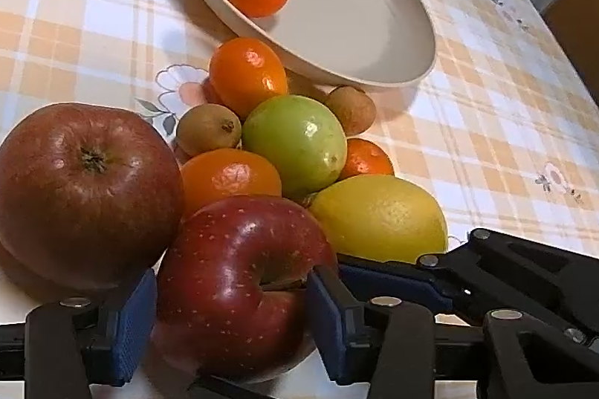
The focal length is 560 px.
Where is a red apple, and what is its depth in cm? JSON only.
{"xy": [244, 287], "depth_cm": 15.0}
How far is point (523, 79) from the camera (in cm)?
47.0
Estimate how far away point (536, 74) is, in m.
0.495
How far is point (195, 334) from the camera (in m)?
0.146
